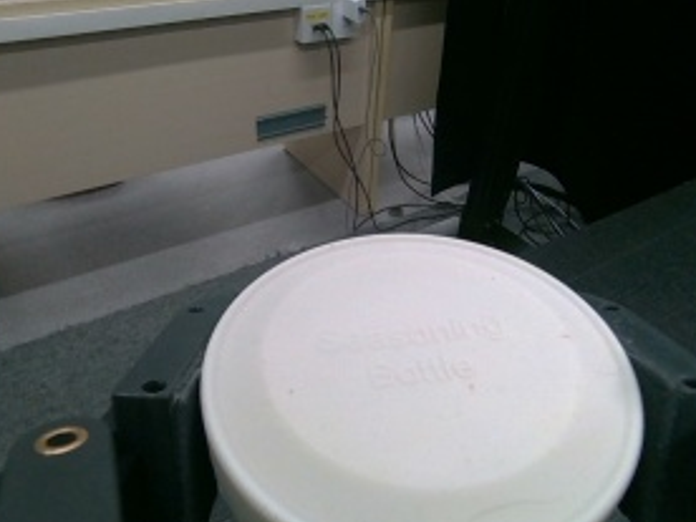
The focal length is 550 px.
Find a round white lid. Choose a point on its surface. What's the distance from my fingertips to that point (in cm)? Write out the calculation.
Where the fingertips would meet: pixel (387, 335), depth ≈ 11.4 cm
Round white lid: pixel (422, 399), depth ≈ 7.2 cm
Forward = object depth - fingertip depth = 7.2 - 11.4 = -4.2 cm
Right of the fingertips ≈ 0.1 cm
Down from the fingertips ≈ 0.6 cm
Straight-line distance = sqrt(forward^2 + right^2 + down^2) = sqrt((-4.2)^2 + 0.1^2 + 0.6^2) = 4.2 cm
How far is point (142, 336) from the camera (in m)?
1.51
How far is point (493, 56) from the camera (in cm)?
128.1
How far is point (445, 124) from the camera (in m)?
1.41
